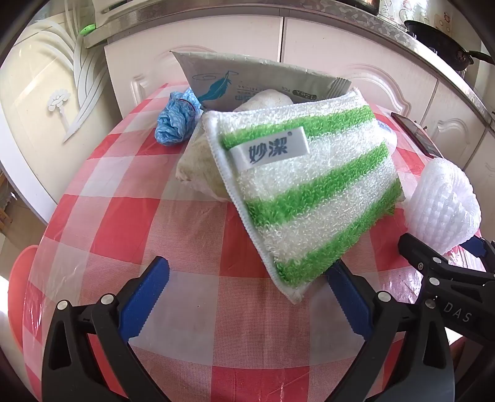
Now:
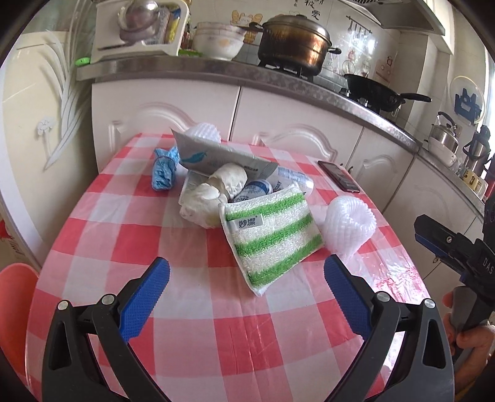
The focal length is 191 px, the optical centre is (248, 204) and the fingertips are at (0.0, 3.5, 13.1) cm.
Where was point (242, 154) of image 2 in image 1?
[287, 67]
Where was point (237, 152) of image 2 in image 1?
[277, 65]
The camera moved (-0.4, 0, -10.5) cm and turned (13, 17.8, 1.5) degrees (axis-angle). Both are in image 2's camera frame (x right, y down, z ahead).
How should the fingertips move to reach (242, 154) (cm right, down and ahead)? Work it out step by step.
In image 1: (287, 67)
Lens distortion: too large to triangulate
Depth by eye ≈ 22.9 cm
Right of the camera ≈ -0.7 cm
Down from the camera ≈ -6.2 cm
From the fingertips = (right, down, depth) − fingertips = (-0.7, -6.2, 22.9) − (0.0, 3.5, 13.1) = (-0.7, -9.7, 9.8) cm
Between the fingers? no
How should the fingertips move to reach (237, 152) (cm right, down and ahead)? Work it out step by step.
In image 1: (277, 65)
Lens distortion: too large to triangulate
Depth by eye ≈ 22.8 cm
Right of the camera ≈ -1.4 cm
Down from the camera ≈ -6.4 cm
From the fingertips = (right, down, depth) − fingertips = (-1.4, -6.4, 22.8) − (0.0, 3.5, 13.1) = (-1.4, -9.9, 9.7) cm
Between the fingers? no
